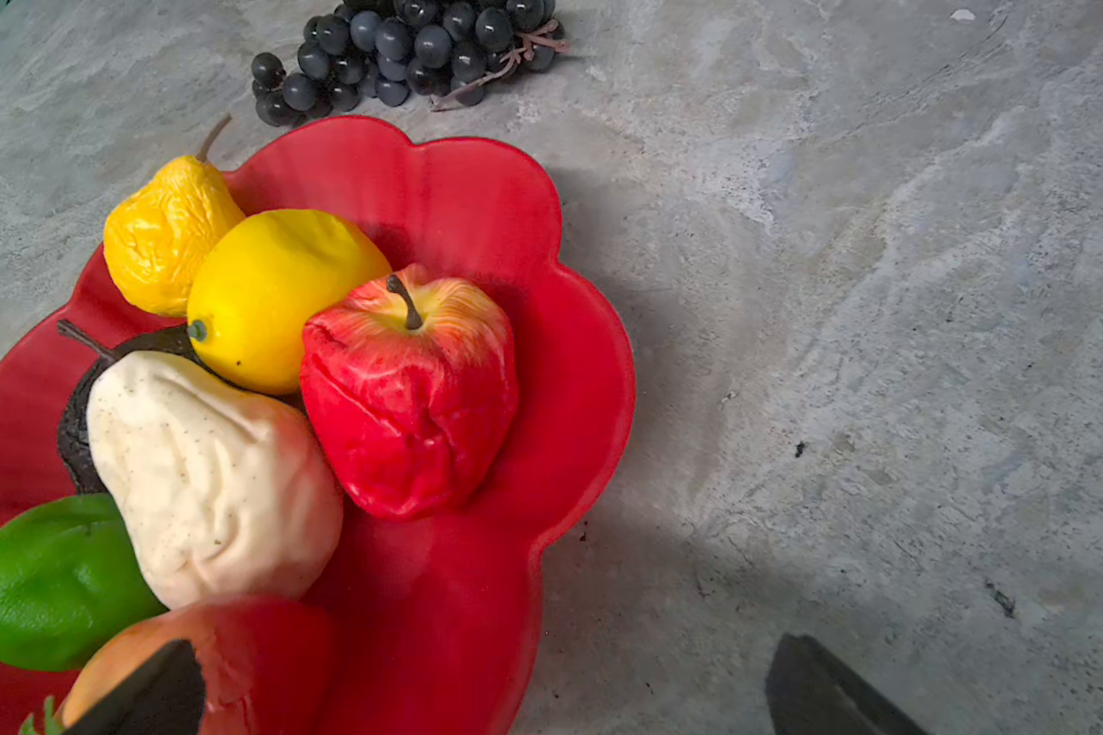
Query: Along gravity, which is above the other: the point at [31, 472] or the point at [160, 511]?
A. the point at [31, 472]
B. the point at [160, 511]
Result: B. the point at [160, 511]
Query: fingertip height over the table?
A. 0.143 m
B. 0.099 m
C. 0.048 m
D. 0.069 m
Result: B. 0.099 m
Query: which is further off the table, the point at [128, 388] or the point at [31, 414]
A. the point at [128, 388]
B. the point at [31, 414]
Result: A. the point at [128, 388]
